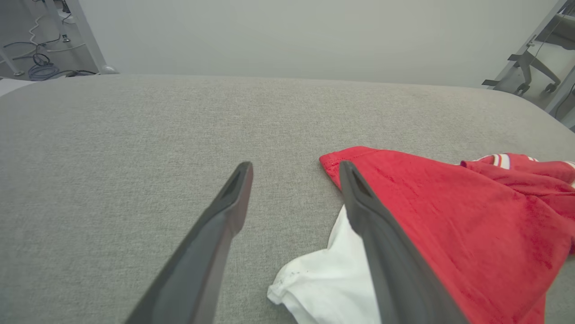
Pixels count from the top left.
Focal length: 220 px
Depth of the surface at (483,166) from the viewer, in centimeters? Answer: I'd say 23.4 centimeters.
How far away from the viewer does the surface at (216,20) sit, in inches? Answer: That's 19.7 inches.
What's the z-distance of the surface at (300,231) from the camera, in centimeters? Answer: It's 19.6 centimeters away.
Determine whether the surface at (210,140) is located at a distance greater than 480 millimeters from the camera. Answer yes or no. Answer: No
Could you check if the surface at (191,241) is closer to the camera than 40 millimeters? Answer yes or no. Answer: No
